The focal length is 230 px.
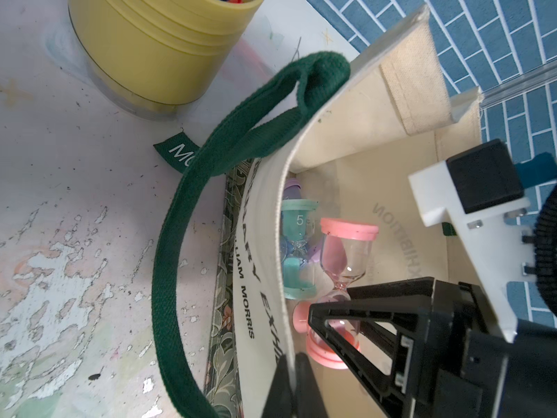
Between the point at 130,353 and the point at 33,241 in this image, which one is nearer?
the point at 33,241

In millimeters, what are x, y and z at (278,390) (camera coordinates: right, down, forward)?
(0, 52, 70)

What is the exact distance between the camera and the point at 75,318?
20.8 centimetres

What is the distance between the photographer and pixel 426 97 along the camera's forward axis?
0.14 metres

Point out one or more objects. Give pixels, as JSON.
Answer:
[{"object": "green handle strap", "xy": [169, 260]}]

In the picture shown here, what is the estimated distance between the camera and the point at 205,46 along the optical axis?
0.18 meters

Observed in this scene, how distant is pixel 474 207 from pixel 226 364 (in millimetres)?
269

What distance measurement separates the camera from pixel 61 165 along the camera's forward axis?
0.22 metres

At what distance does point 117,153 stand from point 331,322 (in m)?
0.24

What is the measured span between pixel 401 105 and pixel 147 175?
0.24 m

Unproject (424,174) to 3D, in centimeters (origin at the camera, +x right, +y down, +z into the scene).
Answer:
(7.7, -1.7, 11.7)

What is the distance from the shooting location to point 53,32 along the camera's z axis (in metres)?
0.23

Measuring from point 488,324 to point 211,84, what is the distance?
1.095ft

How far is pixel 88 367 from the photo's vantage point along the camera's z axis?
0.21 m

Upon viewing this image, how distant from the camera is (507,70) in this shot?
58.5cm

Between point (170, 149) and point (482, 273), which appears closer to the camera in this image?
point (482, 273)

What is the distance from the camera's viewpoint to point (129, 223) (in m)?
0.24

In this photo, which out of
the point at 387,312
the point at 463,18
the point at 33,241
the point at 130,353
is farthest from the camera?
the point at 463,18
